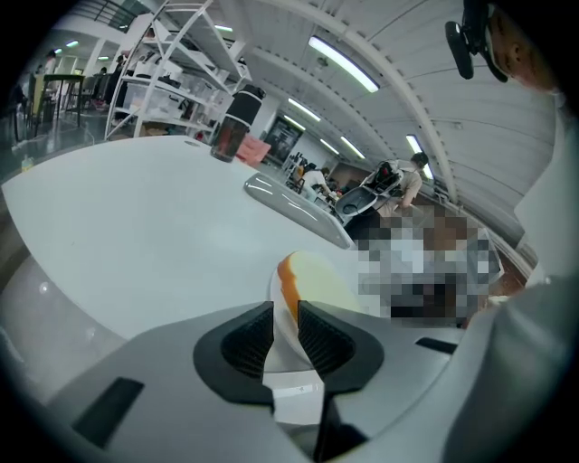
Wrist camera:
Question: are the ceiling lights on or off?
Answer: they're on

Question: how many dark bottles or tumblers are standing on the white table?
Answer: just one

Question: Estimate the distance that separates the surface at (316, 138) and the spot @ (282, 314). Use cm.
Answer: I get 621.4 cm.

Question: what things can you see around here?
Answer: a white table with a dark tumbler, a long shiny grey object and a pale piece with an orange-brown edge by the gripper, plus white shelves, ceiling lights and some people behind.

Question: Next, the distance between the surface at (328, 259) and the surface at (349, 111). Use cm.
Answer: approx 422.6 cm

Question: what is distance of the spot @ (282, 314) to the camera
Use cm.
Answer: I'd say 12.5 cm.

